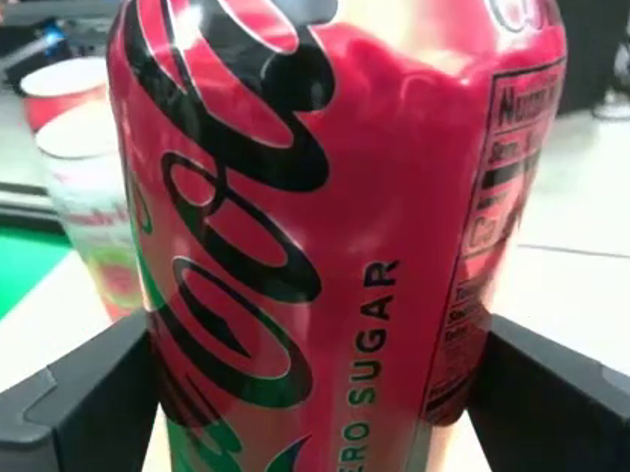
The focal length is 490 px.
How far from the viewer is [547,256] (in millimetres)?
301

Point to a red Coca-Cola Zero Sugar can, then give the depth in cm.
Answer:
[320, 204], 5.5 cm

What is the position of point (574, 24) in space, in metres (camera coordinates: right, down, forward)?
(1.041, -0.851, 2.069)

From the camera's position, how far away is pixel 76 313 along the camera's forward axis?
0.29 m

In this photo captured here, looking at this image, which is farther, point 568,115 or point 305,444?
point 568,115

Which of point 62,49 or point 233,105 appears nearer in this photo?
point 233,105

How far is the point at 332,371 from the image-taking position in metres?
0.07

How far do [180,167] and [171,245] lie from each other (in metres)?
0.01

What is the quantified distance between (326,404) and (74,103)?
255 millimetres

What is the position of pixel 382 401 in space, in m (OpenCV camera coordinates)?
(0.009, 0.024, 0.070)

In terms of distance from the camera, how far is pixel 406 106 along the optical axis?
2.00 inches

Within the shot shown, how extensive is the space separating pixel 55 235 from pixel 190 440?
1.404 ft

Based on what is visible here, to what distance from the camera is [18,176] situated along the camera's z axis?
230.0 cm

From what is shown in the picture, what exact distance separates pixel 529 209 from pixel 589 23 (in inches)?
35.37

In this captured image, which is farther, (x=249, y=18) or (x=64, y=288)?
(x=64, y=288)

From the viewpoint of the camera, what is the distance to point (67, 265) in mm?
334

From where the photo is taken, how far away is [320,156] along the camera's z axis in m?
0.05

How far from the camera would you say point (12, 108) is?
9.993 feet
